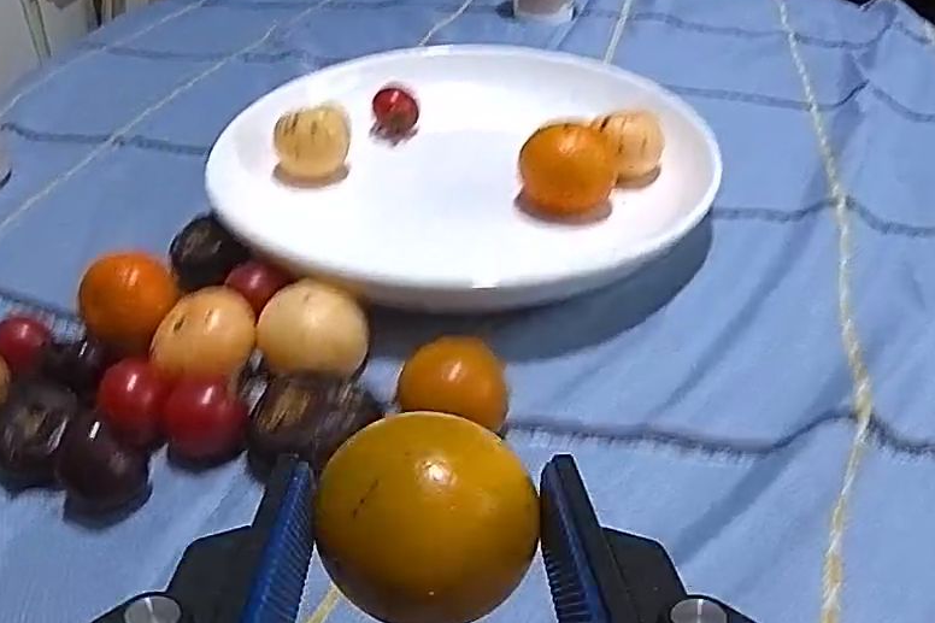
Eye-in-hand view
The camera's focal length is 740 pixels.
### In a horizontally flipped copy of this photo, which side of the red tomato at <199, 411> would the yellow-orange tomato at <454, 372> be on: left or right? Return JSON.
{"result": "left"}

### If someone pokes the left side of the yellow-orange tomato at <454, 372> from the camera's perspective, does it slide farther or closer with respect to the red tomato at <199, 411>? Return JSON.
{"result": "farther"}

